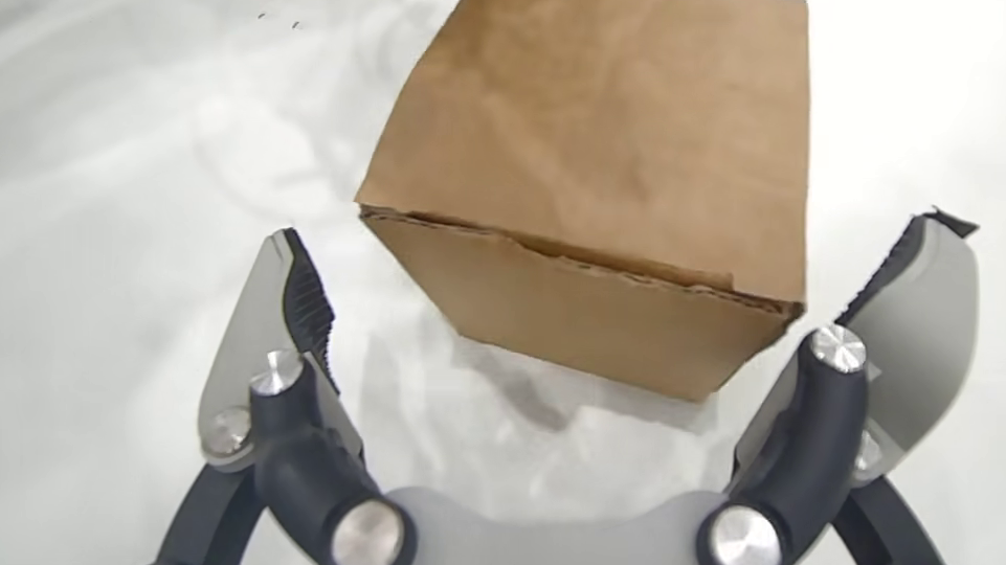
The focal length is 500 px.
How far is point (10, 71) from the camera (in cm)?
25.3
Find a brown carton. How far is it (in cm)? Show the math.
Position in the image: (587, 174)
Opposite edges: (378, 144), (804, 207)
Apparent size = sqrt((804 - 378)^2 + (207 - 144)^2) = 431 px
Real size: about 7.9 cm
Distance = focal length * real size / apparent size = 500 * 7.9 / 431 = 9.2 cm
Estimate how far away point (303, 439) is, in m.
0.073
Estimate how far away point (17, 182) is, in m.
0.216
